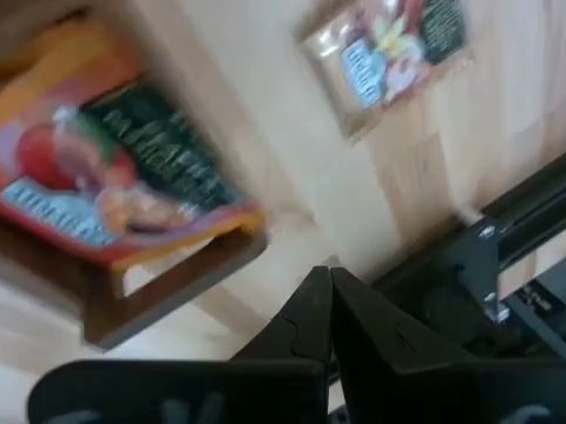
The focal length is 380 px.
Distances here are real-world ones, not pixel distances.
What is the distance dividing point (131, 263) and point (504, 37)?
20.3 centimetres

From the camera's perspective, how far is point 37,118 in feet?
0.289

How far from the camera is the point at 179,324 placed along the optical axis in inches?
9.08

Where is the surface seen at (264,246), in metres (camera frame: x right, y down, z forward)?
(-0.006, 0.011, 0.125)

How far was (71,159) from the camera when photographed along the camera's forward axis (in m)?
0.095

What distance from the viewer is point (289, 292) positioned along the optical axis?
0.831 feet

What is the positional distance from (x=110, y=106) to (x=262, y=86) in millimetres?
82

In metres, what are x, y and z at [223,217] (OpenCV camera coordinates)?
(-0.017, 0.002, 0.114)

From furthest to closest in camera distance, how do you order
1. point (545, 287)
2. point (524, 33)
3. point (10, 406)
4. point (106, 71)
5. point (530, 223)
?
point (545, 287), point (530, 223), point (10, 406), point (524, 33), point (106, 71)

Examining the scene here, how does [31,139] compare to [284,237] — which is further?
[284,237]

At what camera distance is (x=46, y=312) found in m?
0.187

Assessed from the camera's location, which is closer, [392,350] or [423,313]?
[392,350]

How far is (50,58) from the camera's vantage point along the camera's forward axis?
0.267ft

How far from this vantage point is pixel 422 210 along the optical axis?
0.833 ft

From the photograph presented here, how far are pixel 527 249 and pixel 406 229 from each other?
0.134 meters

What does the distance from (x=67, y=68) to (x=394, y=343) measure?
85 mm

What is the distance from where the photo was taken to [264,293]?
24.4 centimetres

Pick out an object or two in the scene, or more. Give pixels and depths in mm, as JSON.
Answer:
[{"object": "red-orange flat square tea sachet", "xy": [91, 165], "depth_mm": 97}]
